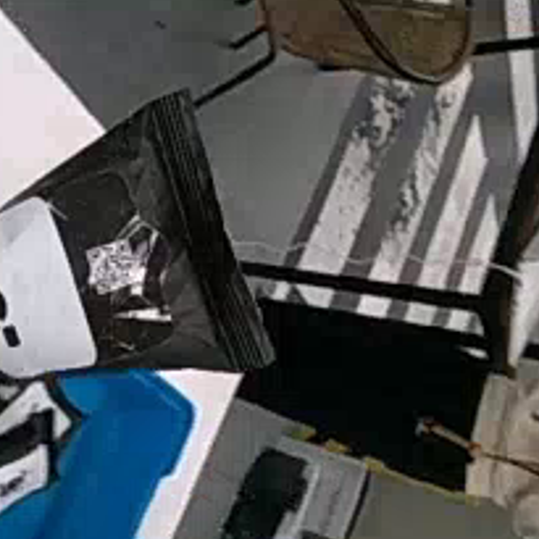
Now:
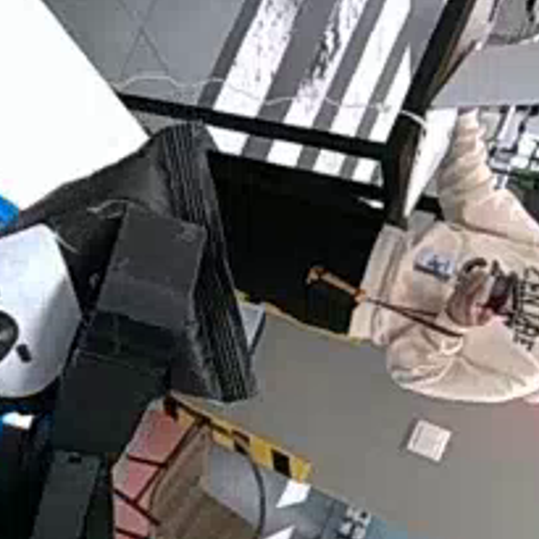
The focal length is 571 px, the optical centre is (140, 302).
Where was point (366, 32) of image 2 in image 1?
[445, 188]
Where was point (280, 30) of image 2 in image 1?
[358, 191]
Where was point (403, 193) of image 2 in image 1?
[506, 341]
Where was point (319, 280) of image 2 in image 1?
[429, 432]
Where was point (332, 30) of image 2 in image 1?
[410, 187]
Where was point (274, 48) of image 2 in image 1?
[355, 208]
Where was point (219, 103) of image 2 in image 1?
[303, 262]
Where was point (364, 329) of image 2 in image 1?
[483, 487]
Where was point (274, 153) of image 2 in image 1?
[363, 306]
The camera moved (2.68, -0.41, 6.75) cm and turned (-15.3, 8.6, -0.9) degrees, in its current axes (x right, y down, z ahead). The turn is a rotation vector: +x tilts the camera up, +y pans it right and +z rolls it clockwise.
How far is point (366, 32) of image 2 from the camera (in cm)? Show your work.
Same point in image 1: (445, 188)
Lens distortion: small
Corrected for the turn = (445, 188) rotated by (15.3, -8.6, 0.9) degrees = (367, 35)
Shift in y = 35 - 32 = 3 px, too small to triangulate
Depth ≈ 361.1 cm
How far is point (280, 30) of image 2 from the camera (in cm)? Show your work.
Same point in image 1: (358, 191)
Lens distortion: small
Corrected for the turn = (358, 191) rotated by (15.3, -8.6, 0.9) degrees = (282, 32)
Shift in x = 282 - 280 = 2 px, too small to triangulate
Depth ≈ 256.8 cm
